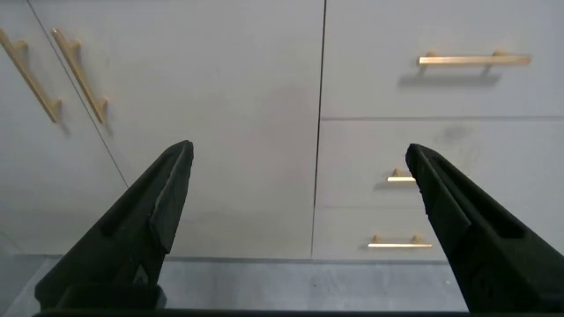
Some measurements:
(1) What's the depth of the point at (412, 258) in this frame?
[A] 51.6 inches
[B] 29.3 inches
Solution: B
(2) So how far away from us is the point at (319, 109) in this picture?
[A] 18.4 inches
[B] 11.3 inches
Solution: A
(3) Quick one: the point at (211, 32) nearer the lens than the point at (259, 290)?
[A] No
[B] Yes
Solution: B
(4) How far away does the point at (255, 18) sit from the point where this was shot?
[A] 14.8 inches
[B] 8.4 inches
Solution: A
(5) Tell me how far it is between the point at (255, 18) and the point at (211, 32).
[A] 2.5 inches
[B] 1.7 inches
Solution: A
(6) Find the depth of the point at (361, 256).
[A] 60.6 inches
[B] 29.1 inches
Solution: B
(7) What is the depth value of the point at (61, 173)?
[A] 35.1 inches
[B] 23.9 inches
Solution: B
